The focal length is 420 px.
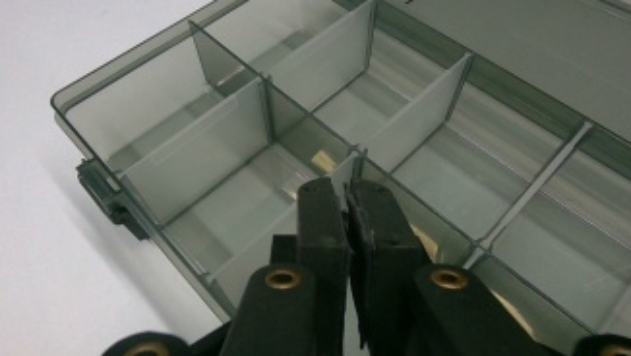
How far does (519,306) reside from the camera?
110 millimetres

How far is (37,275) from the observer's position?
159 millimetres

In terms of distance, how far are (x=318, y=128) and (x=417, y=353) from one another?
0.093 meters

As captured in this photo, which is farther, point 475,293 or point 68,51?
point 68,51

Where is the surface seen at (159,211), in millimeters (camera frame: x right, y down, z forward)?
(-60, 13, 160)

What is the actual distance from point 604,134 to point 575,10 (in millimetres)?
128

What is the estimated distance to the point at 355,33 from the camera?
7.25 inches

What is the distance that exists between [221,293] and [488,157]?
0.132 m

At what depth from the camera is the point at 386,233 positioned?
0.253 ft

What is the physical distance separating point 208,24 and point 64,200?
98 millimetres

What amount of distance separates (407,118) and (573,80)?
4.35 inches

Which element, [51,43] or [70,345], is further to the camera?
[51,43]

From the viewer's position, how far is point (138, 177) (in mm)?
139

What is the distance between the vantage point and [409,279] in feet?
0.236

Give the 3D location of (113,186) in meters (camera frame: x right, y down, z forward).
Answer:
(-0.067, 0.003, 0.137)

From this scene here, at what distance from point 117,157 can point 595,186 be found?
0.671ft

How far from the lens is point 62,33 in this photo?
234 mm

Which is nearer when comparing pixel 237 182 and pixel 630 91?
pixel 237 182

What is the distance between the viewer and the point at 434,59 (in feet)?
0.578

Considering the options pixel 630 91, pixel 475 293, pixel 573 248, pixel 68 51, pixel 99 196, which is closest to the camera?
pixel 475 293

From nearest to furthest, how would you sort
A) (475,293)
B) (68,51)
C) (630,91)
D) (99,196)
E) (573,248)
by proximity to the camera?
(475,293) → (99,196) → (573,248) → (630,91) → (68,51)

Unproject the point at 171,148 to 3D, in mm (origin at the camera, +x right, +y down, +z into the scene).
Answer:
(-49, -10, 143)

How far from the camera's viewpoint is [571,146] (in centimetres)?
14.2
